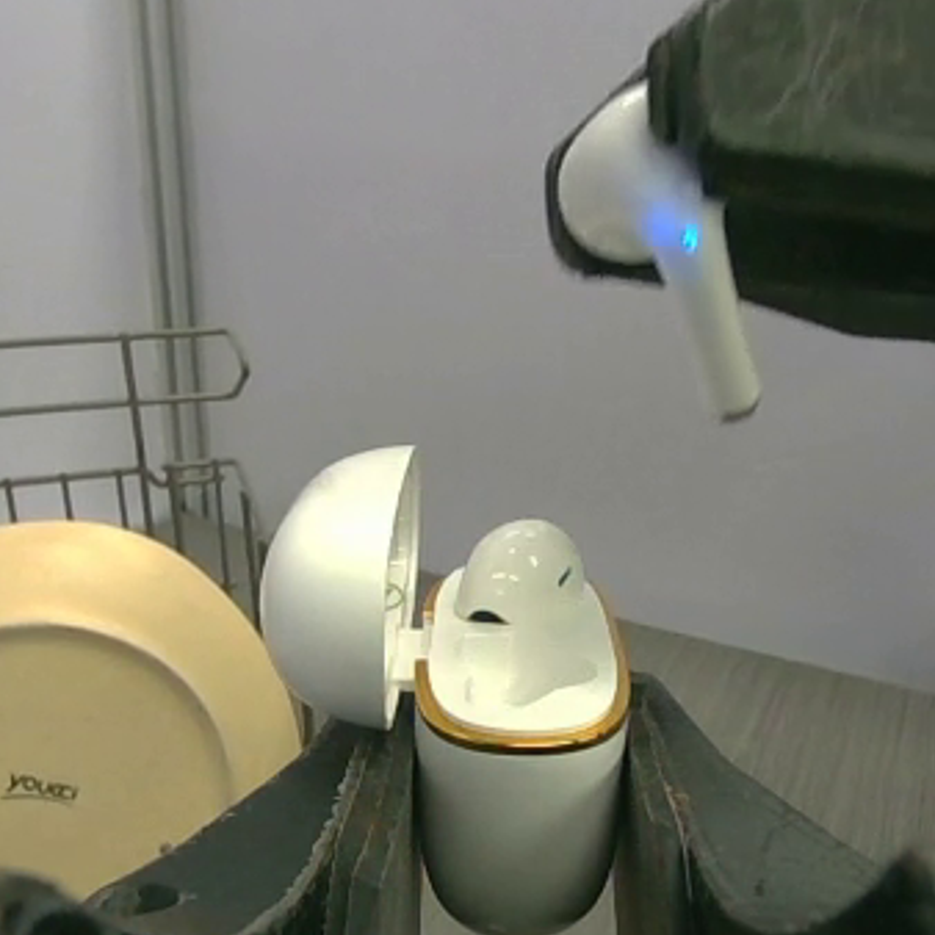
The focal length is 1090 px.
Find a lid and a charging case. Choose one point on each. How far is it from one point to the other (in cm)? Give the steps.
Lid: at (341, 562), depth ≈ 10.9 cm
Charging case: at (521, 756), depth ≈ 10.4 cm
Gap across the image ≈ 2.6 cm
Depth gap = 10.9 − 10.4 = 0.5 cm
Distance = √(gap across the image² + depth gap²) = √(2.6² + 0.5²) = 2.6 cm
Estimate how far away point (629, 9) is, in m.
0.72
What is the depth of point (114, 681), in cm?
39.1
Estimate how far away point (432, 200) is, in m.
0.82
